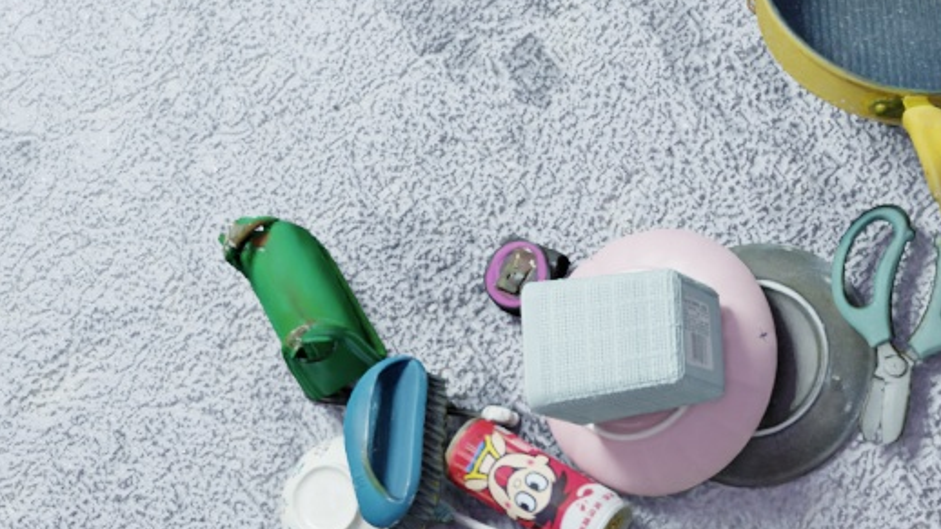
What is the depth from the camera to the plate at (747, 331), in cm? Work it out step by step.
Edges: (662, 228), (662, 497)
Actual span across the view ≈ 19.0 cm
Span in pixels = 497 - 228 = 269 px
Focal length ≈ 1670 px
Distance from the camera = focal length · actual span / span in pixels = 1670 · 19.0 / 269 = 118.0 cm
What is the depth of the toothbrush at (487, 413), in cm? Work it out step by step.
Edges: (312, 400), (523, 425)
Actual span across the view ≈ 16.0 cm
Span in pixels = √((523 - 312)² + (425 - 400)²) = 212 px
Distance from the camera = focal length · actual span / span in pixels = 1670 · 16.0 / 212 = 126.0 cm
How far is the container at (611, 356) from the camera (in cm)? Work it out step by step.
Edges: (523, 347), (723, 347)
Actual span across the view ≈ 13.3 cm
Span in pixels = 723 - 523 = 200 px
Distance from the camera = focal length · actual span / span in pixels = 1670 · 13.3 / 200 = 111.1 cm
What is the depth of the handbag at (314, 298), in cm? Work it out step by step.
Edges: (237, 219), (344, 399)
Actual span across the view ≈ 15.7 cm
Span in pixels = √((344 - 237)² + (399 - 219)²) = 209 px
Distance from the camera = focal length · actual span / span in pixels = 1670 · 15.7 / 209 = 125.4 cm
